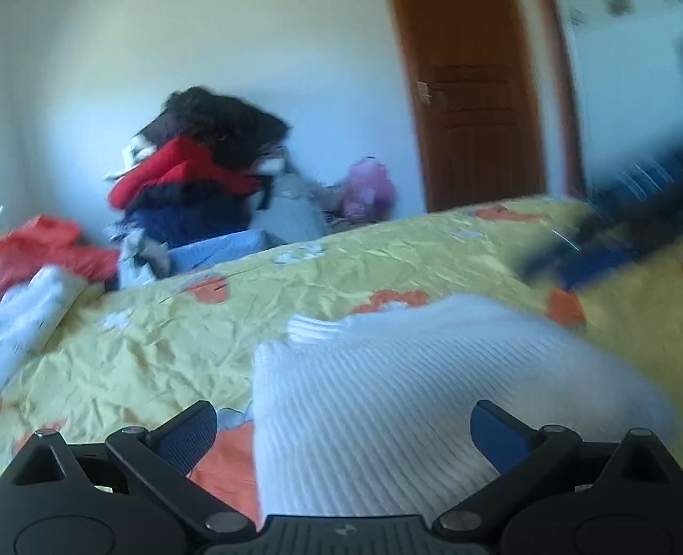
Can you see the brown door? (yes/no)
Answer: Yes.
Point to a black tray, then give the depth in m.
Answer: No black tray in this image.
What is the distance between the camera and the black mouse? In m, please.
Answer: No black mouse visible.
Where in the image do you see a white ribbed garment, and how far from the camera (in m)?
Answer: (x=402, y=380), 0.22 meters
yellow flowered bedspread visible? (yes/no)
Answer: Yes.
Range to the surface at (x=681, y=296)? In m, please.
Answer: 0.33 meters.
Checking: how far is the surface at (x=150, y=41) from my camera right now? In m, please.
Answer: 1.96 meters.
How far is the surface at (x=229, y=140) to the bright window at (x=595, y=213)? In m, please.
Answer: Not in view.
